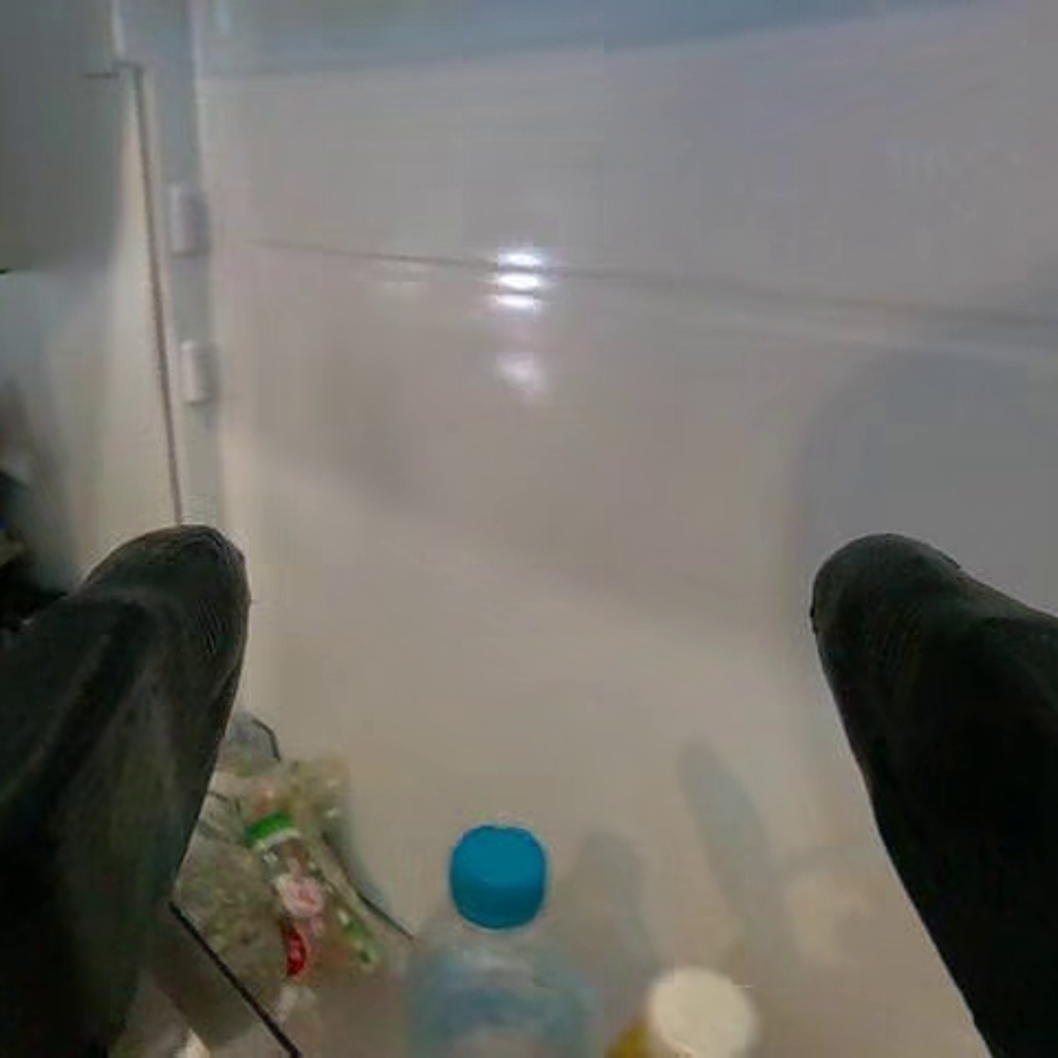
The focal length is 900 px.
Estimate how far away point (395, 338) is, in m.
0.41
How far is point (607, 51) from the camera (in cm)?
30.1
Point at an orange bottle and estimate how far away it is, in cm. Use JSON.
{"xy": [695, 1017], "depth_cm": 23.8}
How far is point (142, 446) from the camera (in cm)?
57.1
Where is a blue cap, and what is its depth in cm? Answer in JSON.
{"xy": [497, 876], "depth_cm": 26.2}
